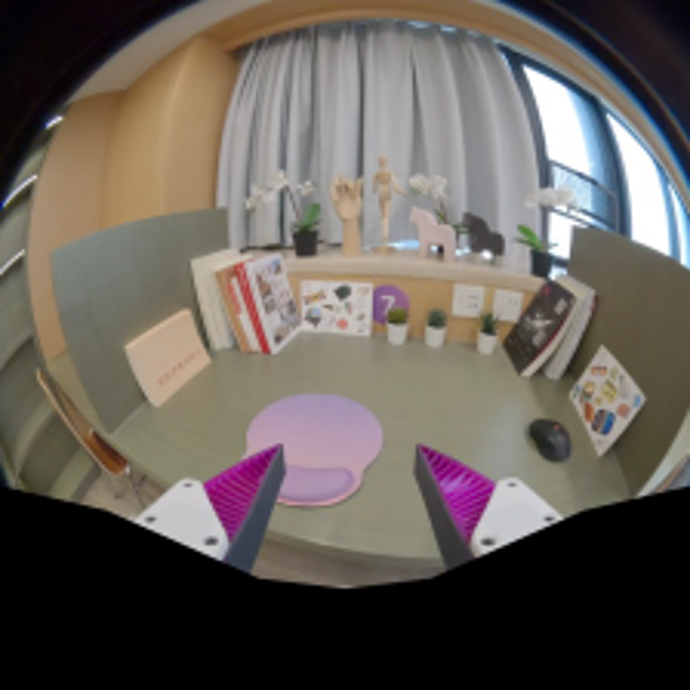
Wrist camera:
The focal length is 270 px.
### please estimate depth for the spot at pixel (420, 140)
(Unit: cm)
about 85.3 centimeters

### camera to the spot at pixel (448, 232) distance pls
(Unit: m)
about 0.672 meters

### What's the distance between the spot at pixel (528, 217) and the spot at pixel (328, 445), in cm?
about 109.5 centimeters

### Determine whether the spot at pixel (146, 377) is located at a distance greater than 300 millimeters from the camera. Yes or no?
yes

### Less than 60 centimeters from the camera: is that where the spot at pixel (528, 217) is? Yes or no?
no

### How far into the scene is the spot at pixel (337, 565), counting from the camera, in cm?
about 69.2 centimeters

